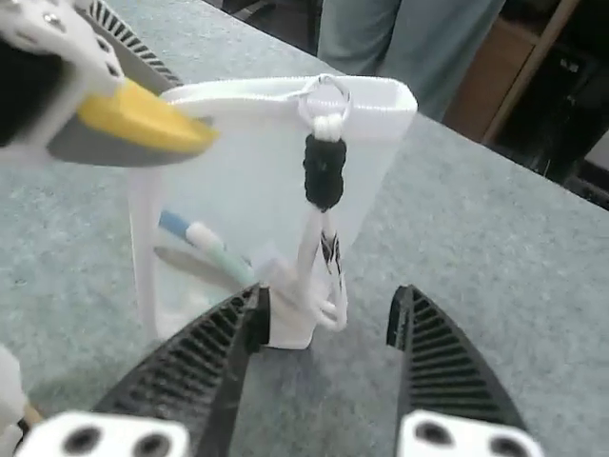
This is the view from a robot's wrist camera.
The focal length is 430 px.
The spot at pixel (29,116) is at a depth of 12 cm.
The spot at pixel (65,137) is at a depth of 12 cm.
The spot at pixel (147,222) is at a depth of 21 cm.
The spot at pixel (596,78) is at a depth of 127 cm.
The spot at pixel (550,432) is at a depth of 31 cm.
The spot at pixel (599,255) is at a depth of 42 cm.
